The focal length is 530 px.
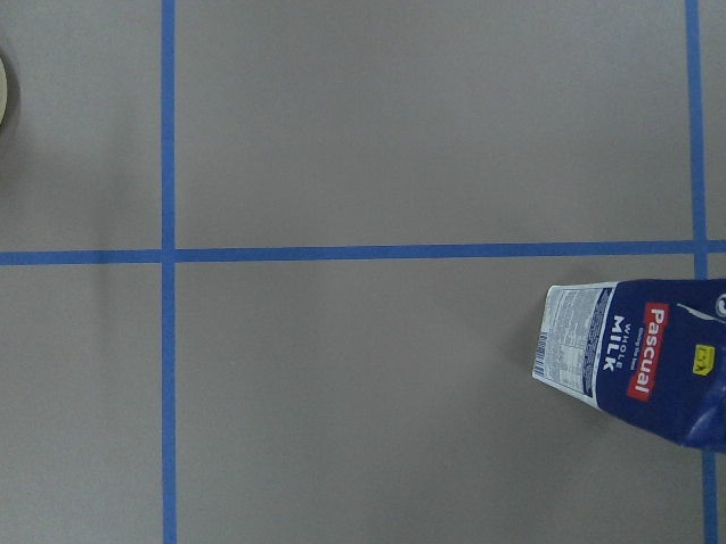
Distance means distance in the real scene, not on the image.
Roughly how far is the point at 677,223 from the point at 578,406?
158 mm

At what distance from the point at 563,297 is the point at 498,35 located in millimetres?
207

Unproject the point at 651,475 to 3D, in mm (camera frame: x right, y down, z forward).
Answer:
(216, 152, 394)

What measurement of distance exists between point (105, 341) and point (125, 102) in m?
0.18

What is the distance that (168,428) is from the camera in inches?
15.64

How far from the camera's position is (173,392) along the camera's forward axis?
39.8 centimetres

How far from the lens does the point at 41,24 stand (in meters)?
0.41

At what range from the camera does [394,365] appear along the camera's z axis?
39.8 cm

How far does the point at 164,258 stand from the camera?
402 millimetres

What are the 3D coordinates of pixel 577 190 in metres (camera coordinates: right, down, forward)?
(0.163, -0.062, 0.402)

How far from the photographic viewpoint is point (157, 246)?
1.320 feet

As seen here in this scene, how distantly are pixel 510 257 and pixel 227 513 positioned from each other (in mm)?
286

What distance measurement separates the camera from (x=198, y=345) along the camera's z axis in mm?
400

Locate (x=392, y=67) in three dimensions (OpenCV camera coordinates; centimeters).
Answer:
(2.3, -15.6, 40.6)

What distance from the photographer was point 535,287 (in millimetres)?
400

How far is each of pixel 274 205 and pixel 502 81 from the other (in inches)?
7.80

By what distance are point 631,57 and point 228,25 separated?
1.018 ft

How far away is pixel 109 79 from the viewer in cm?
40.7
